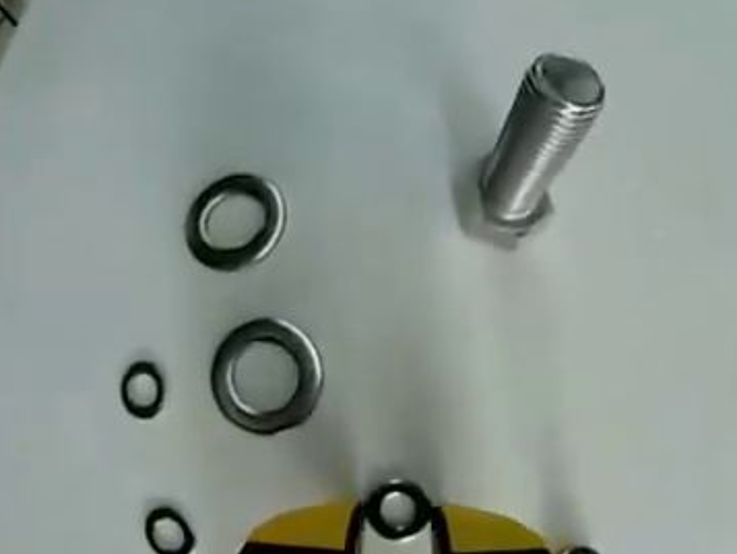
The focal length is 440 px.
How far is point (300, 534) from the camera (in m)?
0.084
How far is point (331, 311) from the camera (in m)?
0.135
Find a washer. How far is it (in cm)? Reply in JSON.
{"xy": [267, 329], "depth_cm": 13.3}
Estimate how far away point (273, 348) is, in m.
0.132
